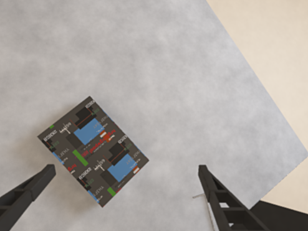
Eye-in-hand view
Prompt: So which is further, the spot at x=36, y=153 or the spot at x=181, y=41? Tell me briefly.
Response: Looks like the spot at x=181, y=41.

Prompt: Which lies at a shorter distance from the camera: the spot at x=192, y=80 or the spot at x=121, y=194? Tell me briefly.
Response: the spot at x=121, y=194

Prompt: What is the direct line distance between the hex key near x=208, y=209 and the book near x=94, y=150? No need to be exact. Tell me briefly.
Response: Around 27 centimeters.

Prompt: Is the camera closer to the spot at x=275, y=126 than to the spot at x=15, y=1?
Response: no

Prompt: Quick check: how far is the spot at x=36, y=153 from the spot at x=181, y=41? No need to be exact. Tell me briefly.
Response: approx 41 centimeters

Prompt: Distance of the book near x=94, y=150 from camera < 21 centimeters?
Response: no

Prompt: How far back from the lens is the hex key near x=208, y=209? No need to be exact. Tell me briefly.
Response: Close to 41 centimeters.

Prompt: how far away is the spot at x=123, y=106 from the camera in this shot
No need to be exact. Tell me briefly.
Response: 42 centimeters, roughly.

